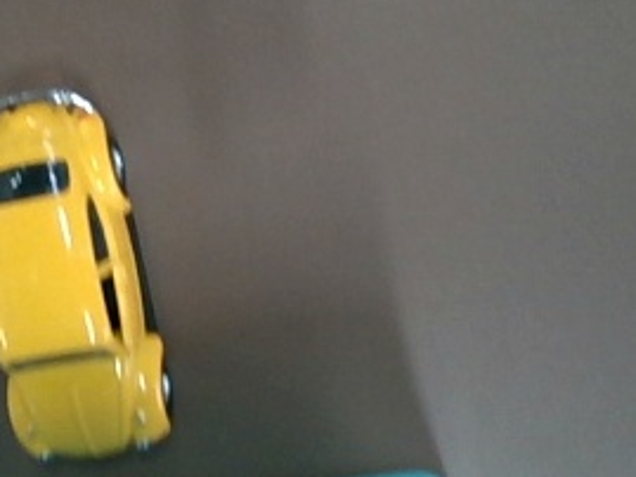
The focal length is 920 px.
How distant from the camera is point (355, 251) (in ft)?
0.90

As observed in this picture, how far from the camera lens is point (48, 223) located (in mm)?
238

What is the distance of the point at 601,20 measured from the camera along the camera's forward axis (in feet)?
0.86

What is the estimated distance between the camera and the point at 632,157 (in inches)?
10.67

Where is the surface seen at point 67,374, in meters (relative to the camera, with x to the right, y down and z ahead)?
(-0.070, 0.038, 0.251)

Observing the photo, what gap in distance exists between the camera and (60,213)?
23.8 centimetres

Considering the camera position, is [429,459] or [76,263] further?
[429,459]

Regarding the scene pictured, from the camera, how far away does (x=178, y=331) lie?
0.905 ft

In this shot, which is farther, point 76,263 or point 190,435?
point 190,435

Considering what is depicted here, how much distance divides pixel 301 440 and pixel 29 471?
85 mm

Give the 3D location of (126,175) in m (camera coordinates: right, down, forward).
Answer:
(-0.057, -0.018, 0.266)

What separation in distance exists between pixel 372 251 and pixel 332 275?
13 mm

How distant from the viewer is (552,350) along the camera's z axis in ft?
0.92

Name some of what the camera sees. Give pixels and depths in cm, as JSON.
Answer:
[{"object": "car", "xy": [62, 284], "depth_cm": 23.9}]

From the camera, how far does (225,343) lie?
277 millimetres

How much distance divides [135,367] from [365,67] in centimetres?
10.7

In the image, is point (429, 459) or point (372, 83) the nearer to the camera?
point (372, 83)

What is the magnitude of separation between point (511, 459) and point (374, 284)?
66mm
